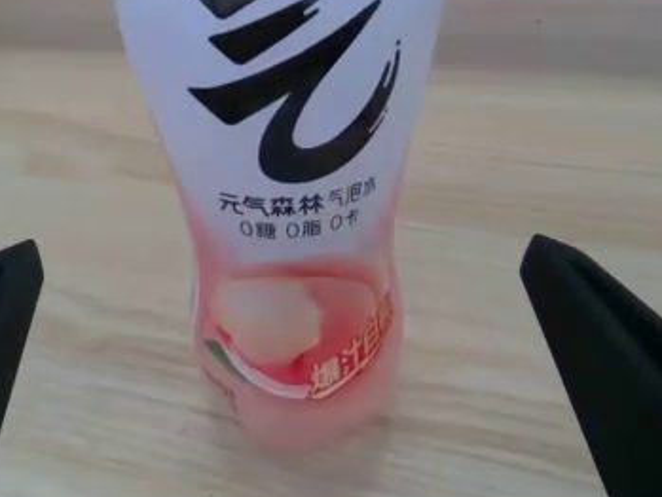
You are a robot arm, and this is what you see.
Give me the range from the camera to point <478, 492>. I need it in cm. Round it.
20 centimeters
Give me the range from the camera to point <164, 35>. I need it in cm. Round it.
10 centimeters
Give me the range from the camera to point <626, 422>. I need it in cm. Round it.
9 centimeters
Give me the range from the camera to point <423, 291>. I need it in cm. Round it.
26 centimeters
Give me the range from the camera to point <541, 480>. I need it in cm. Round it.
20 centimeters
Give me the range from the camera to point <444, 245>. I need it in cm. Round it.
28 centimeters
